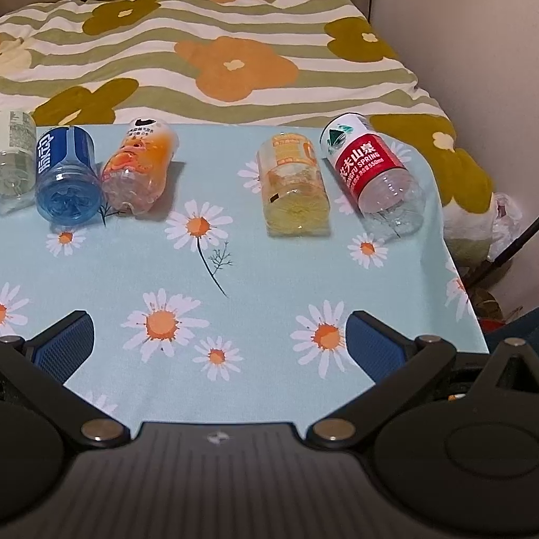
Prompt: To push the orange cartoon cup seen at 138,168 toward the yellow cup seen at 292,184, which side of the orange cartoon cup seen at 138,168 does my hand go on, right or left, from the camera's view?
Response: left

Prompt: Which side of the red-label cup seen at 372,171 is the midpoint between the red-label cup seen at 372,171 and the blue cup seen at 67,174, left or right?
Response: left

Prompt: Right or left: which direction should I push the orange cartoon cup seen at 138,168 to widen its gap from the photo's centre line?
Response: left

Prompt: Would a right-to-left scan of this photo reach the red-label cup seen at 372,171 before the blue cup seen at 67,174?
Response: yes

